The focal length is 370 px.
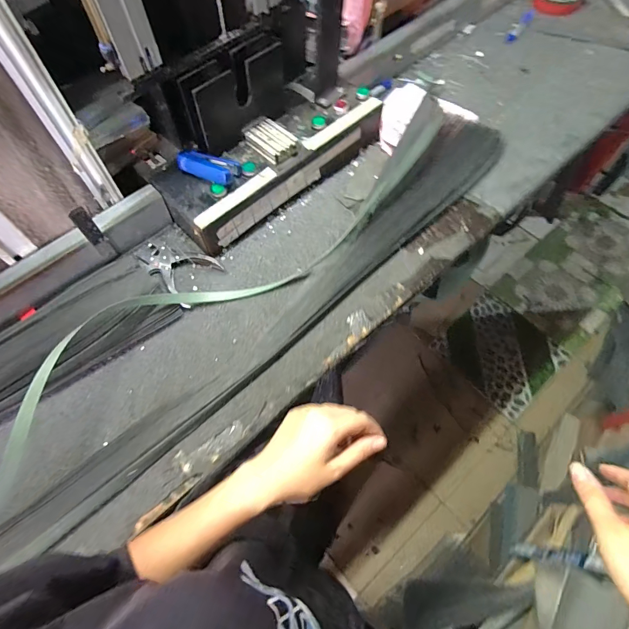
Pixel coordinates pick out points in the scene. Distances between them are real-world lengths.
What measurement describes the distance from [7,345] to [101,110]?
1.347 ft

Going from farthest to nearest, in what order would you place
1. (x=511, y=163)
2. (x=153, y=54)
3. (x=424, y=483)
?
1. (x=424, y=483)
2. (x=511, y=163)
3. (x=153, y=54)

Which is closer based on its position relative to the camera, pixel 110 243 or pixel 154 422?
pixel 154 422

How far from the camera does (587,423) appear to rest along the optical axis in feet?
4.46

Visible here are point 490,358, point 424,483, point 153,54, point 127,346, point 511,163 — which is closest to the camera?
point 153,54

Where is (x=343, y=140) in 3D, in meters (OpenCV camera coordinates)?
(0.053, -0.344, 0.731)

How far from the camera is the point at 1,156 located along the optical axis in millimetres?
452

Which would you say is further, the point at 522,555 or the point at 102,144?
the point at 522,555

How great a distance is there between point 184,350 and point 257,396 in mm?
145

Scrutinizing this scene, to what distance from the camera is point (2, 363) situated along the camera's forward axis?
0.54 meters

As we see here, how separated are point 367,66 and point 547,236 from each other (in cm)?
162.5

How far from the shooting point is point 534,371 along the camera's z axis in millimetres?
1685

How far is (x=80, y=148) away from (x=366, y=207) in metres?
0.46

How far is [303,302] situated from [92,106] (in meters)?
0.47

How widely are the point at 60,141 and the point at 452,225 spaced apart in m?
0.66

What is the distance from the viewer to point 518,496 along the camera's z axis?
4.013 feet

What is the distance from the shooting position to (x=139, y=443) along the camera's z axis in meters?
0.51

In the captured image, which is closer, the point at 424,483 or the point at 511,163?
the point at 511,163

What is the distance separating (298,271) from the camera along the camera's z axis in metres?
0.66

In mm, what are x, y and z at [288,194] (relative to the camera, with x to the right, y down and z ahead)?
(-54, -233, 709)

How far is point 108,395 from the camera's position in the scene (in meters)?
0.56

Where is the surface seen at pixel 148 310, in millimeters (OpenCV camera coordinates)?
(-273, -8, 589)

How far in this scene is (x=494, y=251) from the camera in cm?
195.8
